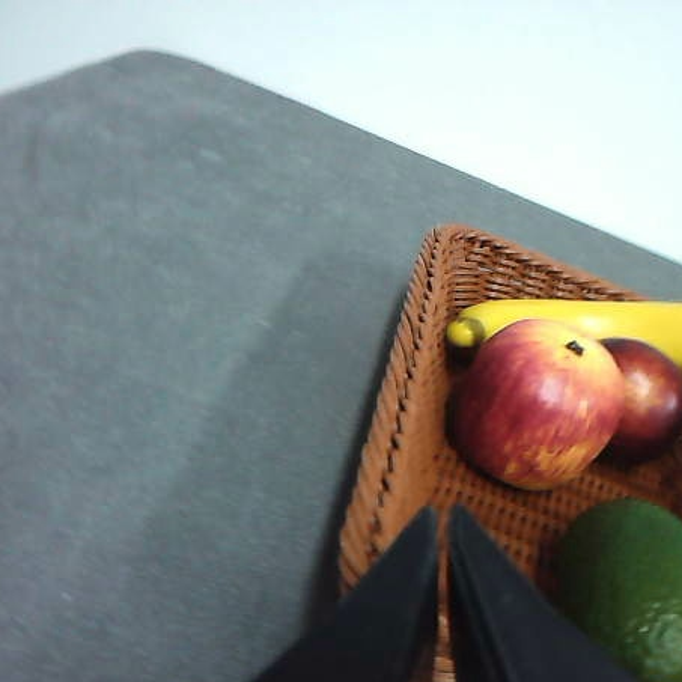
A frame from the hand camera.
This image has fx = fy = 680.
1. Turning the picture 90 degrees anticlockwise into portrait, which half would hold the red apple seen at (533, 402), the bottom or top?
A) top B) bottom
A)
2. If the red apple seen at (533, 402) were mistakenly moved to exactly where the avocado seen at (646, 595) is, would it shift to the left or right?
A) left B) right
B)
